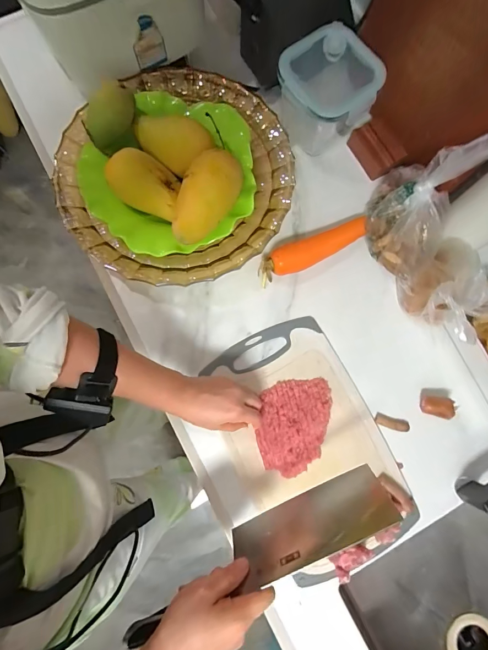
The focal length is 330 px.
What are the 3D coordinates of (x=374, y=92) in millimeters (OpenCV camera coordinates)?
(187, -334, 468)

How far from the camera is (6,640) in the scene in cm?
28.3

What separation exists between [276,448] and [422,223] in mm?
370

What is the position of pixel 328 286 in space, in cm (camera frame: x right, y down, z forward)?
(14.0, -6.4, 54.3)

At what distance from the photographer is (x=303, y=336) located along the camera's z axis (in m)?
0.502

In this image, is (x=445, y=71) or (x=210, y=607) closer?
(x=210, y=607)

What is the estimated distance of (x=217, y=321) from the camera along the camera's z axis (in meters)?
0.521

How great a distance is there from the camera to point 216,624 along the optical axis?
29.1cm

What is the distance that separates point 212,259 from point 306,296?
0.534 ft

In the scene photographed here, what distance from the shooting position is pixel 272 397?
476mm

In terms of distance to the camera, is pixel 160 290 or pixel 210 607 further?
pixel 160 290

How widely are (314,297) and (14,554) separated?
1.570ft

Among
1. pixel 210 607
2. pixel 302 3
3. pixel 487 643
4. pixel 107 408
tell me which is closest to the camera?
pixel 210 607

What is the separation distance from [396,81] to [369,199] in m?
0.165

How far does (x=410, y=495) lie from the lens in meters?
0.466

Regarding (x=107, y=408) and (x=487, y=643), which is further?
(x=487, y=643)

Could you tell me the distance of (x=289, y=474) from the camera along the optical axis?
18.13 inches

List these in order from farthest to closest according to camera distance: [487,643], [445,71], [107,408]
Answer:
[487,643] > [445,71] > [107,408]

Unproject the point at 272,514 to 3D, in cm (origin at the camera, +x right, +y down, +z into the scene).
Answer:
(3.4, 22.5, 38.7)

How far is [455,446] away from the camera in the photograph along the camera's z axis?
493 mm

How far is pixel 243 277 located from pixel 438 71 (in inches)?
15.27

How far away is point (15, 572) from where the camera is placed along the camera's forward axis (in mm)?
290

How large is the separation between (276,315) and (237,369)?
0.351 ft
